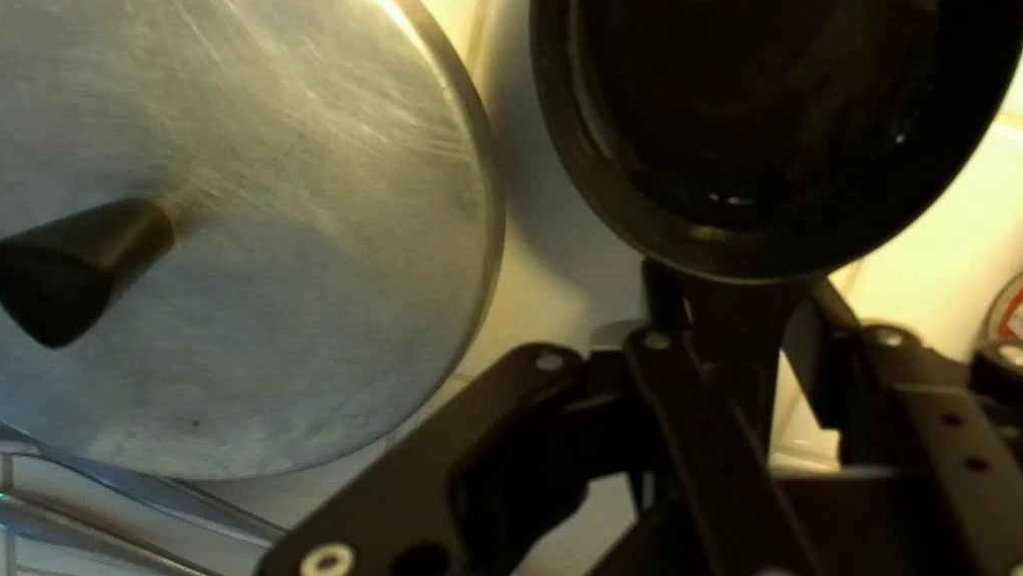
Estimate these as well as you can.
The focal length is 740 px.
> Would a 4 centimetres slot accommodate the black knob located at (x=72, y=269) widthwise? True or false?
True
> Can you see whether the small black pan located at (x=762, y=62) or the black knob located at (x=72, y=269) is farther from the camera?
small black pan
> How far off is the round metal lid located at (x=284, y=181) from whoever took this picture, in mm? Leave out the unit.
161
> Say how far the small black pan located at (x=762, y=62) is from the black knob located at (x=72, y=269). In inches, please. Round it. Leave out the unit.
5
